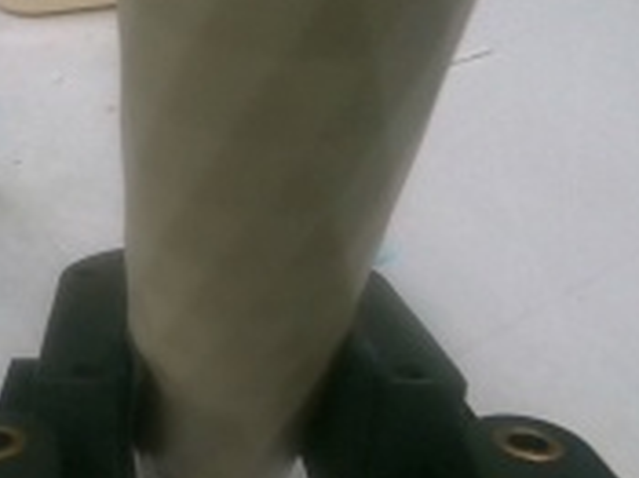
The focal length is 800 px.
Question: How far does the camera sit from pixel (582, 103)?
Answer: About 36.7 centimeters from the camera.

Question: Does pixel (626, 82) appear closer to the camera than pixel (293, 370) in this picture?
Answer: Nope

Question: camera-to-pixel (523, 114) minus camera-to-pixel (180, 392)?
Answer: It's 27.7 centimeters deeper.

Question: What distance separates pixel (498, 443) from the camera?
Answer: Maybe 7.5 centimeters.

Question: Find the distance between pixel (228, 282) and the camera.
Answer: Roughly 7.1 centimeters from the viewpoint.

